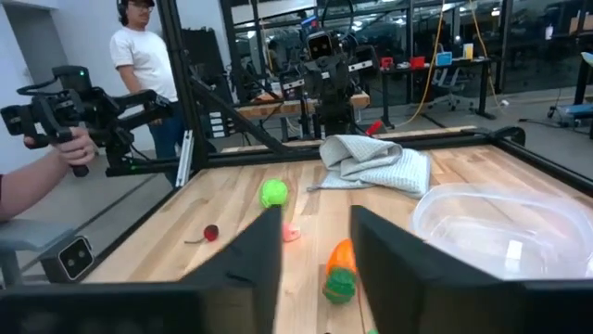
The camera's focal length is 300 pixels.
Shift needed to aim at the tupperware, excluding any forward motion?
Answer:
Translate 27.6 cm right and 15.9 cm down.
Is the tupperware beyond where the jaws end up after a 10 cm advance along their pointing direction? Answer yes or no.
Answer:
Yes
